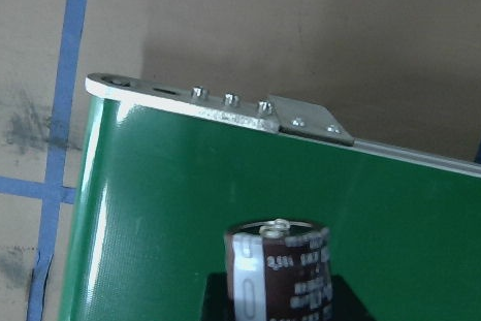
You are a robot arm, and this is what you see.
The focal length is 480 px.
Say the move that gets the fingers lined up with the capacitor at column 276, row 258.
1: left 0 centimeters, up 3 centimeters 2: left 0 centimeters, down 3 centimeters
1: left 0 centimeters, up 3 centimeters
